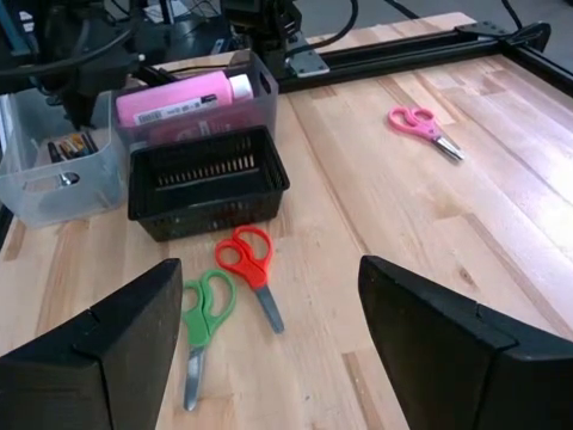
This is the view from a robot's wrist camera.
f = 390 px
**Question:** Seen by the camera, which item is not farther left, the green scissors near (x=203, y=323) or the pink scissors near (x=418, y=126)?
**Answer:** the pink scissors

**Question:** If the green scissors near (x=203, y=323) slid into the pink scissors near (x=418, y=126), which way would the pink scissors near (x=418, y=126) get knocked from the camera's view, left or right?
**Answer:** right

